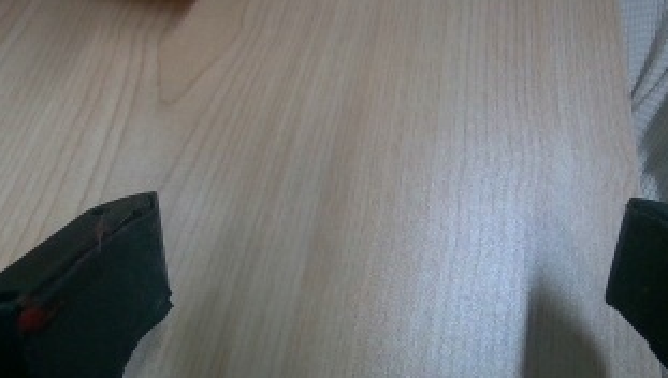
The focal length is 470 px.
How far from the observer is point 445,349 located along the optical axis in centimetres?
10.0

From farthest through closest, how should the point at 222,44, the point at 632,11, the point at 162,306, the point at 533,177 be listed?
the point at 632,11, the point at 222,44, the point at 533,177, the point at 162,306

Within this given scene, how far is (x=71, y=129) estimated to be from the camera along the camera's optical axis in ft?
0.412

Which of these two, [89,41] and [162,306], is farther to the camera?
[89,41]

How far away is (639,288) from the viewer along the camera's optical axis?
3.13 inches

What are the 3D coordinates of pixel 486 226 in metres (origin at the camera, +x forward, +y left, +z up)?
(0.113, -0.037, -0.009)

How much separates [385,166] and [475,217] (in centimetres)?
2.6

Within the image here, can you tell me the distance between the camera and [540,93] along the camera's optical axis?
0.433 ft

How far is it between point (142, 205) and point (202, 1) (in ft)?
0.300

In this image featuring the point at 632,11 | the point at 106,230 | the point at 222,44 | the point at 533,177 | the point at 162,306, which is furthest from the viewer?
the point at 632,11

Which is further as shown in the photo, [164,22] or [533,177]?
[164,22]

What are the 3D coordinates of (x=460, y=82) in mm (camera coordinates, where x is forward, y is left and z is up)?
(133, -36, 30)

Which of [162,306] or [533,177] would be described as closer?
[162,306]

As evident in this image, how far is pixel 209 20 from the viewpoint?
0.144 metres

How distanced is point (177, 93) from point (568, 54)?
4.53 inches

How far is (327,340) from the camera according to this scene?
0.329 feet

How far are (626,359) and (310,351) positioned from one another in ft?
0.226

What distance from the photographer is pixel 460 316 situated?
4.05 inches

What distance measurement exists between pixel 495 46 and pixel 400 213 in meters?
0.064

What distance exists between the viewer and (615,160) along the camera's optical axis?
0.122 metres

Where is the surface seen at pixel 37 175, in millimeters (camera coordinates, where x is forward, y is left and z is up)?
(119, 75, 3)

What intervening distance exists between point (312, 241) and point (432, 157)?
0.039m

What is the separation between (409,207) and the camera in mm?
115
